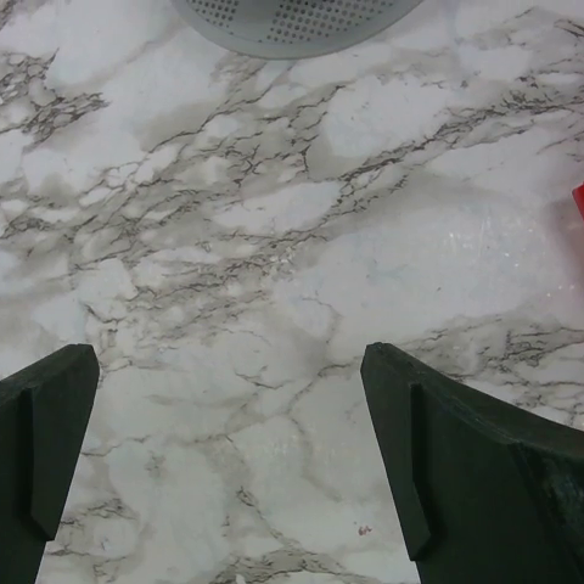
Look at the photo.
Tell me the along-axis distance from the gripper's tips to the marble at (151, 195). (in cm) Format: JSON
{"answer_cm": 16.2}
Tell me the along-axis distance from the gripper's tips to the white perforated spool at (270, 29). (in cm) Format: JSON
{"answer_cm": 21.6}
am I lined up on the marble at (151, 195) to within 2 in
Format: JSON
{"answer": false}
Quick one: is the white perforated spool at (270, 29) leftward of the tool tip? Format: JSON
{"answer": false}
